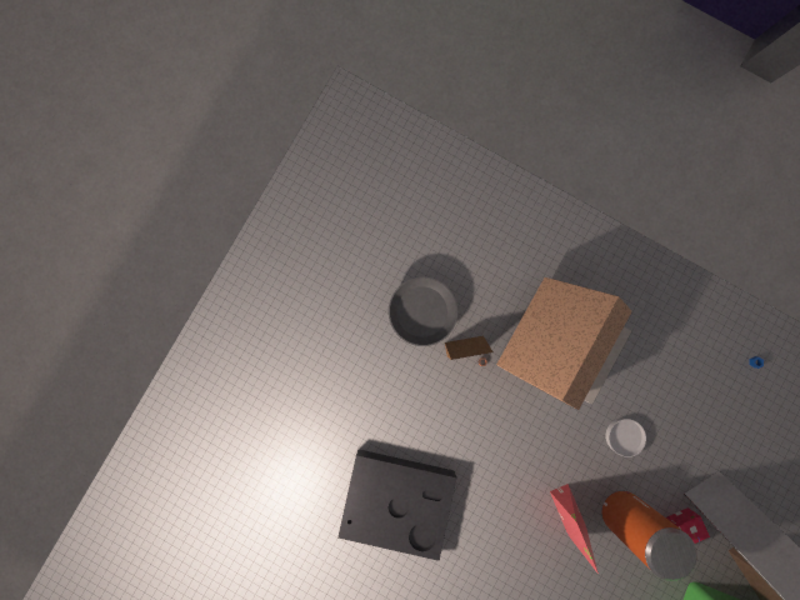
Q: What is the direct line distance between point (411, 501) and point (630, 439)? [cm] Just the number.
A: 35.6
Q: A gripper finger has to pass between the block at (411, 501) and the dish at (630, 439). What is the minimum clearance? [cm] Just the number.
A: 24.4
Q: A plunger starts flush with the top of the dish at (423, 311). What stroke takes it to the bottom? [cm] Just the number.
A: 2.3
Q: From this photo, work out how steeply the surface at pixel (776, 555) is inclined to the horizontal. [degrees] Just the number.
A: 42
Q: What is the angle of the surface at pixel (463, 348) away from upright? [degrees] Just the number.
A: 23
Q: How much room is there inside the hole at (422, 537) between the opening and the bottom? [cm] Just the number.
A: 0.9
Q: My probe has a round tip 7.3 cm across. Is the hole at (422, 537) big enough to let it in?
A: no
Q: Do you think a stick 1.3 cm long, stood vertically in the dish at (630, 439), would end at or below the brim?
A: no
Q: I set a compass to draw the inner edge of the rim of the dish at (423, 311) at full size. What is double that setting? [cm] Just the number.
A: 10.2
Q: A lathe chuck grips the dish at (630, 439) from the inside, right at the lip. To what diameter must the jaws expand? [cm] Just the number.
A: 5.6
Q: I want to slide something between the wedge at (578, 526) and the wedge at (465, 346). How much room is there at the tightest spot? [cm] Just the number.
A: 24.2
